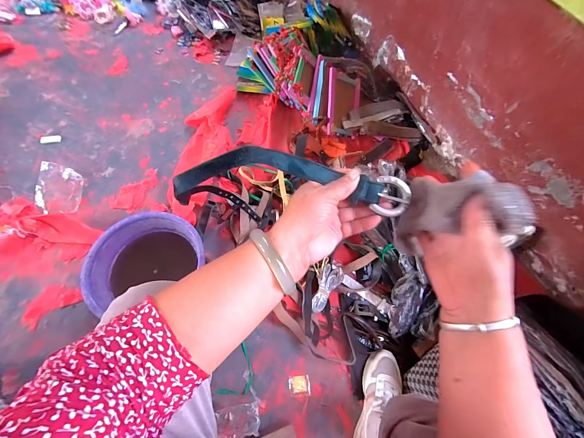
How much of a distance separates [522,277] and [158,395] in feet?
3.829

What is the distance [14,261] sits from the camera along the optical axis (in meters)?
0.791

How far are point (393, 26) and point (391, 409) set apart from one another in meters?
1.273

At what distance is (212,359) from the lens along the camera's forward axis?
0.241 meters

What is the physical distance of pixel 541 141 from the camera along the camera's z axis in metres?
0.737

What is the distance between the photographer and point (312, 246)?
0.271 metres

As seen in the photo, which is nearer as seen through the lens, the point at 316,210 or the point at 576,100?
the point at 316,210

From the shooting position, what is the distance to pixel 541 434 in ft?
0.733

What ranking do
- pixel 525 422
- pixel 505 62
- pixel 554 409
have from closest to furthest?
pixel 525 422 → pixel 554 409 → pixel 505 62

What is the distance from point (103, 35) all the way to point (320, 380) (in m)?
1.638

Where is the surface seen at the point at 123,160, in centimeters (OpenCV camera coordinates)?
(-57.7, -19.9, 91.7)

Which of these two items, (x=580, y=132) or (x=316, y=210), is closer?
(x=316, y=210)

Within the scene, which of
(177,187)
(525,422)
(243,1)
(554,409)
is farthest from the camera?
(243,1)

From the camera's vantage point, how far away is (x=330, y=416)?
67.6 centimetres

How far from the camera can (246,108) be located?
1084 mm

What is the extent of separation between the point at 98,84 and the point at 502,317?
1413mm

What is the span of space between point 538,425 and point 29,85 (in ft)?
5.242

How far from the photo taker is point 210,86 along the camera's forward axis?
1.123 m

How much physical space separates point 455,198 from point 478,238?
42 millimetres

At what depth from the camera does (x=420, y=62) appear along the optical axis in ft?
3.247

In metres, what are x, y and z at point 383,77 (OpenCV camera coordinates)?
(0.401, -0.618, 1.171)

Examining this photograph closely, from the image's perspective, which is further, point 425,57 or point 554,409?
point 425,57

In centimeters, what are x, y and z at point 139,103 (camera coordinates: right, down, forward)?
(-59.1, -44.5, 103.7)
